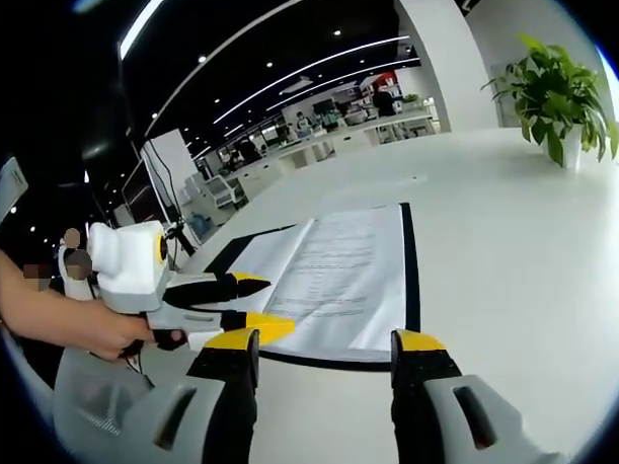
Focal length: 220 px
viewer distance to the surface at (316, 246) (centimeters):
36
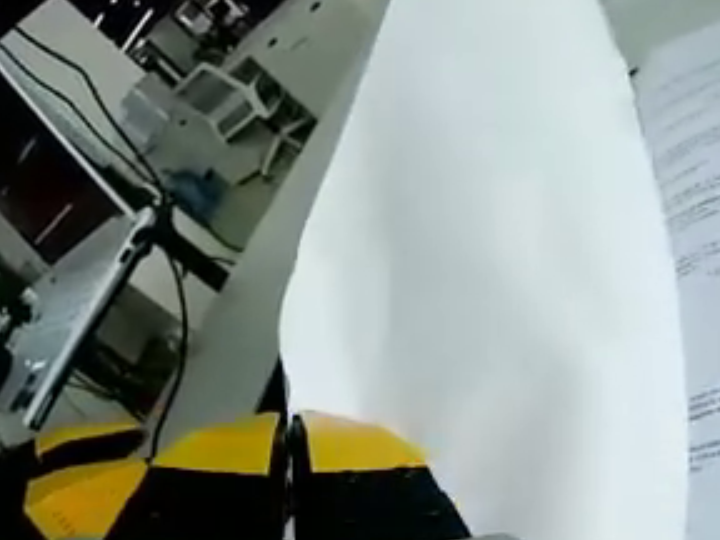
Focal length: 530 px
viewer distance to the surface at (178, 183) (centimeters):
383
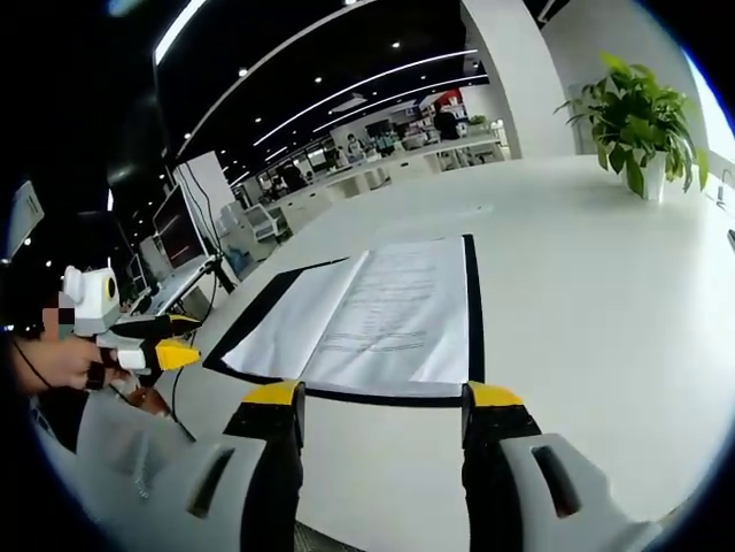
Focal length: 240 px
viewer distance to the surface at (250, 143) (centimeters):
434
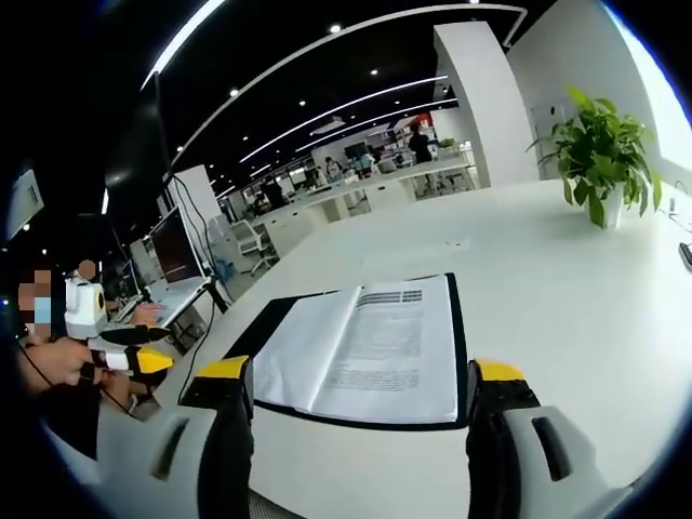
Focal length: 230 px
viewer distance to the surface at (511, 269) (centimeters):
38
